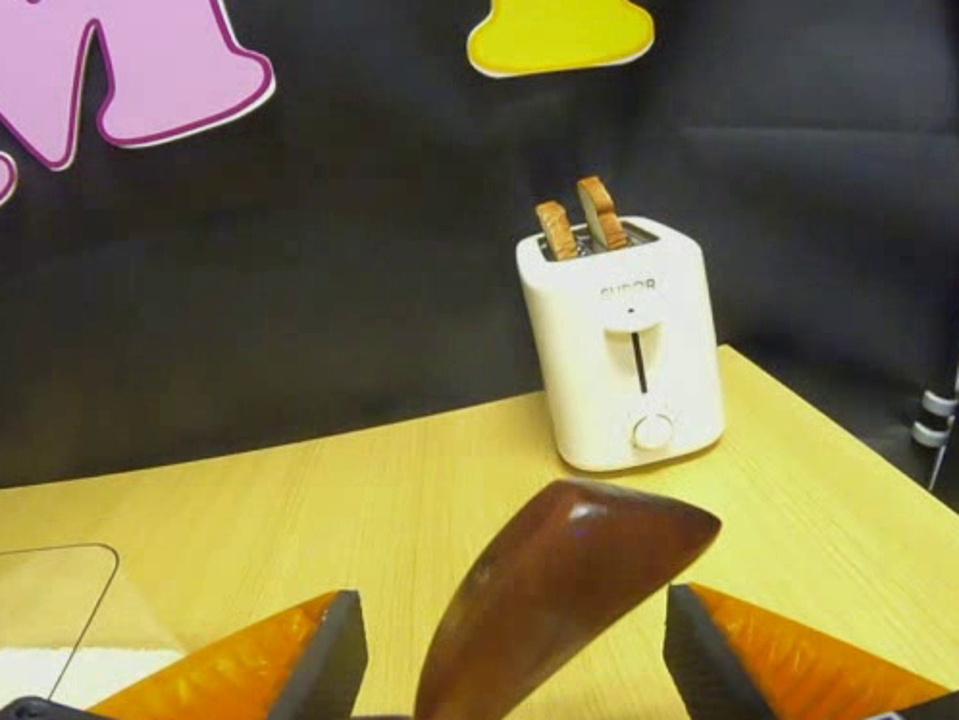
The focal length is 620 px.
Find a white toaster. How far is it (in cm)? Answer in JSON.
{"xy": [622, 341], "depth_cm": 38.6}
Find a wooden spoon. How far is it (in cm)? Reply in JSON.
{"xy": [538, 626], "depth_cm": 8.4}
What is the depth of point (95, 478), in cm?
59.3
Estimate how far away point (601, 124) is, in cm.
48.5
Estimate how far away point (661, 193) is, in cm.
52.1
